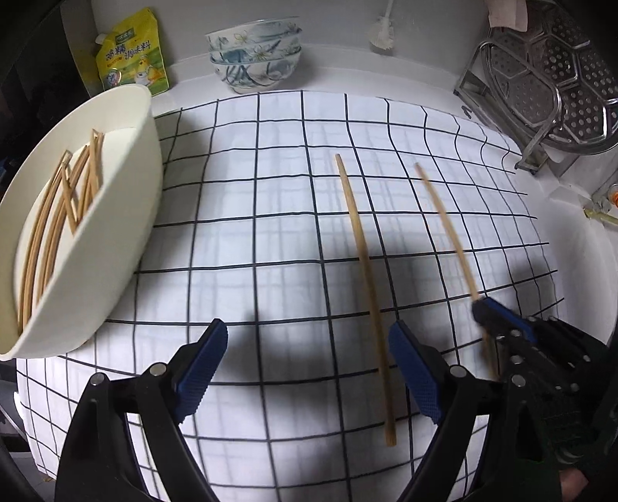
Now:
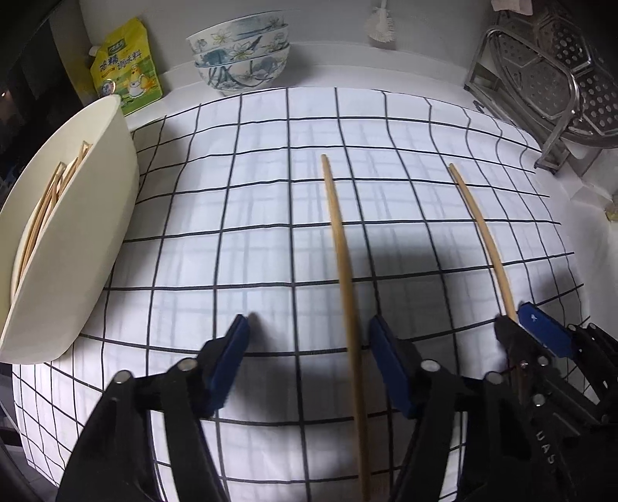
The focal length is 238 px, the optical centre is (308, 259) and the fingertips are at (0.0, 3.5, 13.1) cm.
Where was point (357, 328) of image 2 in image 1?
[376, 296]
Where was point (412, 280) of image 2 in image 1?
[415, 259]
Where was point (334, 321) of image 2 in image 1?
[358, 290]
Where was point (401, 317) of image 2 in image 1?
[408, 288]
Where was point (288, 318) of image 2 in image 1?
[320, 289]
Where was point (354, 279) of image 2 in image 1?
[370, 257]
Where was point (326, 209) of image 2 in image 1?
[343, 200]
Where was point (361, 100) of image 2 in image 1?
[367, 107]
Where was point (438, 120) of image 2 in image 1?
[431, 126]
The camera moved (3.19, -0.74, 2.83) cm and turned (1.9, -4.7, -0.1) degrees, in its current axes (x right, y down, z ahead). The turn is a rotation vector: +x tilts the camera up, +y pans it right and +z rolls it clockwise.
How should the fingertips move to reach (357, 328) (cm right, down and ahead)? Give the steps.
Same point in image 1: (376, 296)
Lens distortion: small
Without the rotation = (376, 296) rotated by (-1.9, 4.7, 0.1) degrees = (398, 305)
Shift in x = 398 - 357 = 41 px
Pixels from centre = 398 - 308 = 90 px
Depth = (focal length · move right - pixels from centre · move ahead) / shift = (238 · 3.19 - 90 · 2.83) / 41 = (759.22 - 254.7) / 41 = 504.52 / 41 = 12.3 cm
Right of the camera ≈ 2.6 cm
Down from the camera ≈ 3.8 cm
Offset = (right, down, depth) - fingertips = (2.6, 3.8, 12.3) - (0.0, 3.5, 13.1) = (2.6, 0.3, -0.8) cm
Between the fingers? maybe
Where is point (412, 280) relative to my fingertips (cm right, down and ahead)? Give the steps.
Same point in image 1: (415, 259)
Lens distortion: too large to triangulate
Estimated depth ≈ 13.6 cm
Right of the camera ≈ 6.4 cm
Down from the camera ≈ 1.3 cm
Offset = (right, down, depth) - fingertips = (6.4, 1.3, 13.6) - (0.0, 3.5, 13.1) = (6.4, -2.2, 0.5) cm
Between the fingers? no
